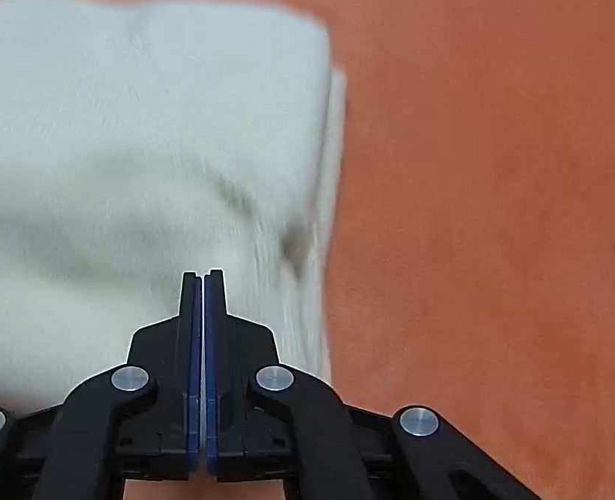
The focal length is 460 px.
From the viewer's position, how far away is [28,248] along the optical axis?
0.459 feet

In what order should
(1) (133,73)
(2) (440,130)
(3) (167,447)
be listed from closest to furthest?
(3) (167,447) < (1) (133,73) < (2) (440,130)

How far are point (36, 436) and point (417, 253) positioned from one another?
20.5cm

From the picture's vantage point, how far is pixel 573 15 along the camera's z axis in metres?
0.396

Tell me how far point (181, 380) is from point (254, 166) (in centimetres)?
10.2

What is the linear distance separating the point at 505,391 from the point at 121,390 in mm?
195

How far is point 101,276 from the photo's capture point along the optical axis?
0.473 ft

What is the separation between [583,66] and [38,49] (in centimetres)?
43.4

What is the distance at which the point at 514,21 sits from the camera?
14.49 inches

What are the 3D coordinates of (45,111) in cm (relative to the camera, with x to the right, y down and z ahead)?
(-11.0, -5.7, 16.7)

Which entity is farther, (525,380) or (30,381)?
(525,380)

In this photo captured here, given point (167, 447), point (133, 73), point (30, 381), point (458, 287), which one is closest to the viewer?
point (167, 447)

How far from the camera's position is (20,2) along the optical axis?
230 mm

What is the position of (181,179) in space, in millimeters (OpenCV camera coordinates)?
(-44, -25, 156)

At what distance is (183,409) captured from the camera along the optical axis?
0.249ft

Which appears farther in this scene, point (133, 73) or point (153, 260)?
point (133, 73)

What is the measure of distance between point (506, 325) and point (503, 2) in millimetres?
333

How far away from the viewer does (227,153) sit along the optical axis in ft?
0.551

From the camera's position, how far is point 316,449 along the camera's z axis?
68mm

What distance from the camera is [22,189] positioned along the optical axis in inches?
5.58

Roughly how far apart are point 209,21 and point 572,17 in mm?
399

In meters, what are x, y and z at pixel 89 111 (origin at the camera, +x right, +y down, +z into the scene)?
(-0.091, -0.057, 0.172)

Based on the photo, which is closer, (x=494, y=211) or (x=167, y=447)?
(x=167, y=447)
